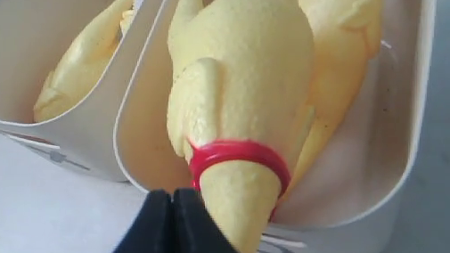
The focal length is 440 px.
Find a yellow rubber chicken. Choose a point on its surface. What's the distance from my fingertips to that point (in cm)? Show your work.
Where the fingertips would meet: pixel (170, 221), depth ≈ 12.0 cm
Yellow rubber chicken: pixel (240, 118), depth ≈ 21.8 cm
Ahead = object depth − fingertip depth = 21.8 − 12.0 = 9.8 cm
Right of the fingertips ≈ 3.4 cm
Down from the fingertips ≈ -2.5 cm
Straight-line distance = √(ahead² + right² + down²) = √(9.8² + 3.4² + (-2.5)²) = 10.7 cm
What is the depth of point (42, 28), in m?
0.481
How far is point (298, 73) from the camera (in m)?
0.245
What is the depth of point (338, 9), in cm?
30.3
